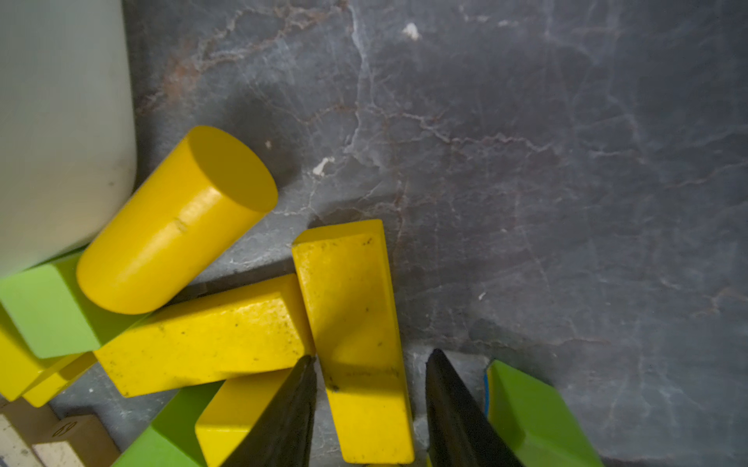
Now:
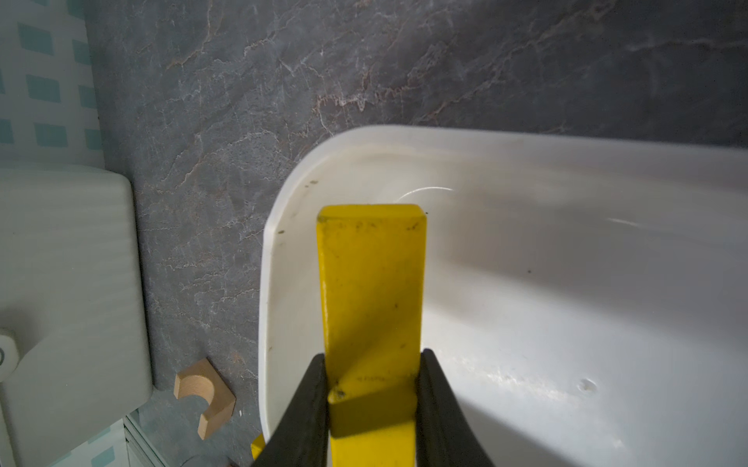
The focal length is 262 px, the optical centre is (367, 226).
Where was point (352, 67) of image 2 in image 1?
out of view
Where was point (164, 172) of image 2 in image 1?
out of view
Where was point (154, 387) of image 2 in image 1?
out of view
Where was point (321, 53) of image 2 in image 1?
out of view
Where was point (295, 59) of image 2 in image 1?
out of view
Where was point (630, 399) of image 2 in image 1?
out of view
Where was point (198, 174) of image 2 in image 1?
out of view
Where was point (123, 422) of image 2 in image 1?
out of view
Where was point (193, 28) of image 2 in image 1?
out of view
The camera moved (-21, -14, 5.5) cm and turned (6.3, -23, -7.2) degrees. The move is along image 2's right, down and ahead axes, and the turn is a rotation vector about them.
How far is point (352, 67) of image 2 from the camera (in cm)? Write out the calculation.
Match in image 1: out of view, so can't triangulate
Depth ≈ 14.9 cm
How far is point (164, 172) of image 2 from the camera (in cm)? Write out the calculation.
Match in image 1: out of view, so can't triangulate
Depth ≈ 28.2 cm
